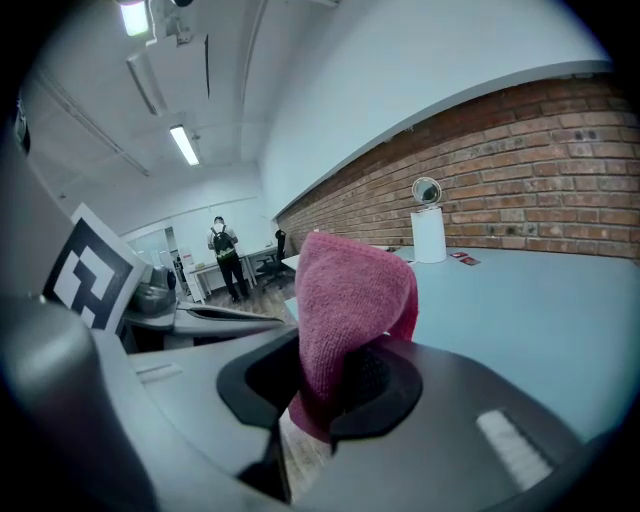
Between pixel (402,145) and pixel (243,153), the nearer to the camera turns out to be pixel (402,145).
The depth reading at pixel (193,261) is ten feet.
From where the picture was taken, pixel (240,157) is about ten feet away.
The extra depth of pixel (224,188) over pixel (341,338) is ten feet.
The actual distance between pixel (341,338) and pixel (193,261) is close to fourteen feet.
